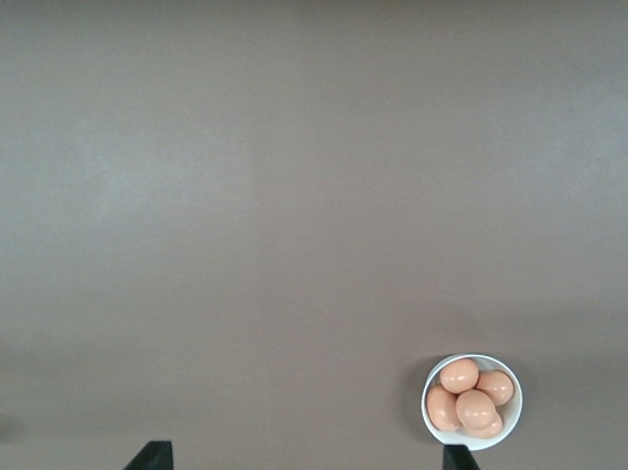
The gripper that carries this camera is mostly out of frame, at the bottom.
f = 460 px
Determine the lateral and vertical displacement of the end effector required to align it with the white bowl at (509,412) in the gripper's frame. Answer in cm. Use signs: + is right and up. (21.3, -13.3)
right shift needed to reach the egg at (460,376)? Yes.
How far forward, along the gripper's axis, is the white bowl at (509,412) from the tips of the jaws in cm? 36.4
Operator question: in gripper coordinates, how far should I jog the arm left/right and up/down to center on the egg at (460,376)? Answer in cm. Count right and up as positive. (15.0, -8.7)
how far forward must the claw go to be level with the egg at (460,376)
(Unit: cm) 35.8
